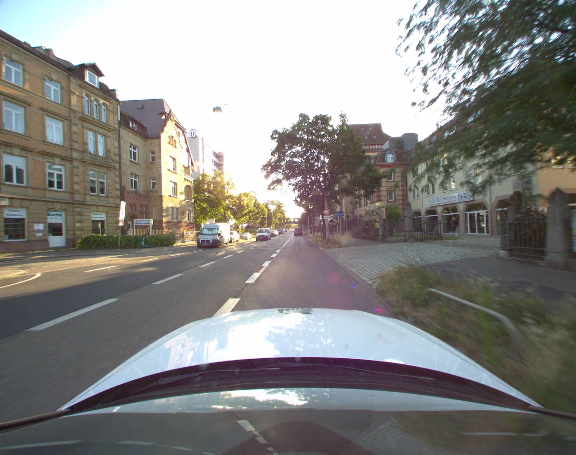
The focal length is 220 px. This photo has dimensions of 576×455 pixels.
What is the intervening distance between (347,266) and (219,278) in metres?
4.66

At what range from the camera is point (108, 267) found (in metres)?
10.3

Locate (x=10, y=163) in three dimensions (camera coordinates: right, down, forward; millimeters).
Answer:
(-21020, -4647, 16097)

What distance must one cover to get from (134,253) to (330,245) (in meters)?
15.5

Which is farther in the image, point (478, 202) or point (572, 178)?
point (478, 202)

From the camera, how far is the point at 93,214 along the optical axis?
21192 millimetres

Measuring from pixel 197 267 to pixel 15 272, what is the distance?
8402 mm

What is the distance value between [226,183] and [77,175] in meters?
27.5

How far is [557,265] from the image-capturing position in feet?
18.0

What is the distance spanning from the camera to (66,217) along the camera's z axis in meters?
19.0

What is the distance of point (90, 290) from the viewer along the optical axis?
589 cm

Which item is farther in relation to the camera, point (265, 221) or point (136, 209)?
point (265, 221)

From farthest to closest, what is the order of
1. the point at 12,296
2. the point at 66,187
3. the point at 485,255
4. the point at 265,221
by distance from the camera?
the point at 265,221 > the point at 66,187 > the point at 485,255 > the point at 12,296

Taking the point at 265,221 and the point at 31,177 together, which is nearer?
the point at 31,177

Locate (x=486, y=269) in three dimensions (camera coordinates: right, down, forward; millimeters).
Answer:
(5419, 1204, 6018)

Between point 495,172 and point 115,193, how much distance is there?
30.0 m

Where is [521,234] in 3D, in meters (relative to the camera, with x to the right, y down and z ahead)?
(7.01, 0.25, 6.60)

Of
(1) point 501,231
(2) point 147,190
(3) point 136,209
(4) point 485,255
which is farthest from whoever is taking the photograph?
(2) point 147,190

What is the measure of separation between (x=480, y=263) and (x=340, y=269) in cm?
433

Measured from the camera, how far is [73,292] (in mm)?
5701

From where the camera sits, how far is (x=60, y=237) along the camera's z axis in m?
18.7

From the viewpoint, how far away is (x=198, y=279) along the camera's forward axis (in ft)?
21.8

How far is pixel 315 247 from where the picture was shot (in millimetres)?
17572
